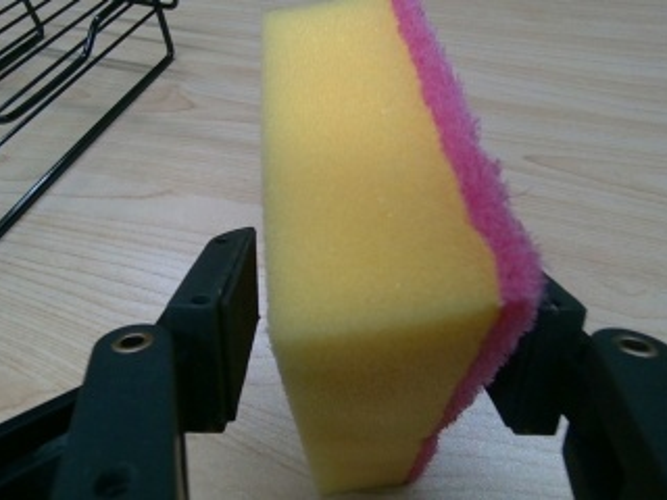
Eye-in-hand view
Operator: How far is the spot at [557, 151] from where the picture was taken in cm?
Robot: ~22 centimeters
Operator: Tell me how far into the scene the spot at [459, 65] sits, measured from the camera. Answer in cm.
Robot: ~26 centimeters
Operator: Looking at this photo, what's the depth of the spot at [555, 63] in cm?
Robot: ~26 centimeters
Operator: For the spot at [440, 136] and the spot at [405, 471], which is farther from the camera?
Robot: the spot at [405, 471]
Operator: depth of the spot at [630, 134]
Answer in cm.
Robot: ~22 centimeters
